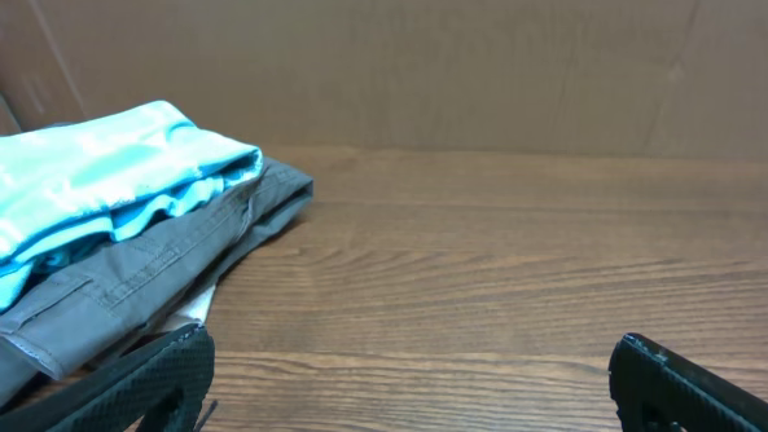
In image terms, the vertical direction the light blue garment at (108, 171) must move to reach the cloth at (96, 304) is down.
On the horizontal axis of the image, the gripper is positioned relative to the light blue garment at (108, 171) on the right.
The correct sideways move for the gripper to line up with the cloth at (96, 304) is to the left.
